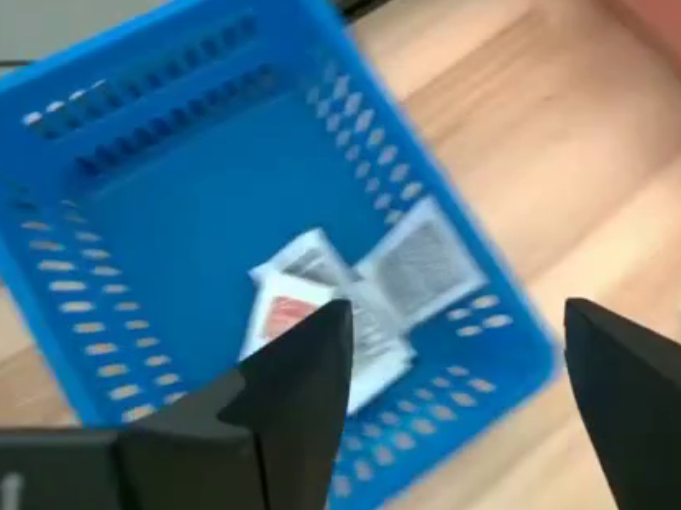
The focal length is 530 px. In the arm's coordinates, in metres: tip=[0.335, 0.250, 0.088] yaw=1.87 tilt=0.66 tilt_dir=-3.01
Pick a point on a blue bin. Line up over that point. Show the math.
Blue bin: pixel (204, 136)
Going straight down, the gripper lands at: (413, 358)
Error right in the picture ≈ -0.080 m
Error up in the picture ≈ 0.080 m
Picture right, in the arm's axes = (cos(yaw), sin(yaw)) = (cos(1.87), sin(1.87)) = (-0.295, 0.956)
Picture up, in the arm's axes = (-sin(yaw), cos(yaw)) = (-0.956, -0.295)
Move = error right × picture right + error up × picture up = -0.080 × (-0.295, 0.956) + 0.080 × (-0.956, -0.295) = (-0.053, -0.100) m
New position = tip + move = (0.335, 0.250) + (-0.053, -0.100) = (0.282, 0.150) m
Length of the move = √((-0.053)² + (-0.100)²) = 0.113 m
Already lined up (within 0.02 m)? 0.113 ≥ 0.02, so no
